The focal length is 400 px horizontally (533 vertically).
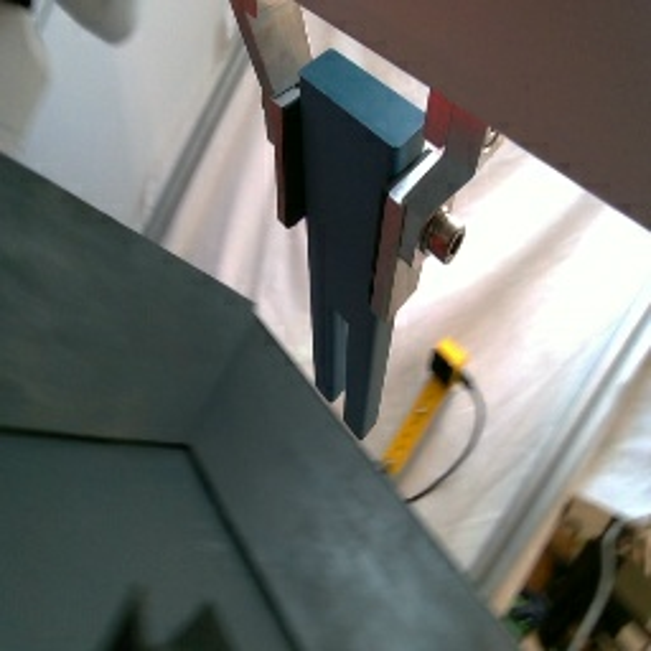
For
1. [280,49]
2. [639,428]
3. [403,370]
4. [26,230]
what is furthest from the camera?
[403,370]

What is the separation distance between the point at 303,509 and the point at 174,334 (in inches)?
10.26

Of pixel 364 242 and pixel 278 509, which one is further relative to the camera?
pixel 278 509

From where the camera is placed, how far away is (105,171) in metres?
0.968

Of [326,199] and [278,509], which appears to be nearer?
[326,199]

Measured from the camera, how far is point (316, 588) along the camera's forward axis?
0.480 m

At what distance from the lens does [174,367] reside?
567mm

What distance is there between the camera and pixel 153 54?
95.4 centimetres

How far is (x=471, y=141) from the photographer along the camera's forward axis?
0.094m

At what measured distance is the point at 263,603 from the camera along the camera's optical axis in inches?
18.49

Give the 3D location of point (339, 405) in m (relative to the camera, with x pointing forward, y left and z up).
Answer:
(0.708, -0.038, -0.103)

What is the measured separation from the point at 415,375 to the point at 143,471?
433 mm

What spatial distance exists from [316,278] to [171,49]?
1021 millimetres

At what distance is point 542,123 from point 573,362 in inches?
24.20

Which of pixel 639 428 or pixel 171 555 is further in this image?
pixel 639 428

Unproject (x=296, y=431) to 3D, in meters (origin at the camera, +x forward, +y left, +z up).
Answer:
(0.605, 0.033, -0.117)

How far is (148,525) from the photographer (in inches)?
17.09

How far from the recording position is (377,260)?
5.34 inches

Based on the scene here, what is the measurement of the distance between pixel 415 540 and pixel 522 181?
0.475 m

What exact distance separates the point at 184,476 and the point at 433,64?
54.1 cm

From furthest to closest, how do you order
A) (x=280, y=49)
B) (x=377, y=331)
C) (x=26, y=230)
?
(x=26, y=230) → (x=377, y=331) → (x=280, y=49)

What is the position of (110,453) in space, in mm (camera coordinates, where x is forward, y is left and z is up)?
(471, 247, -113)

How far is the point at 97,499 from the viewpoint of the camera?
411mm
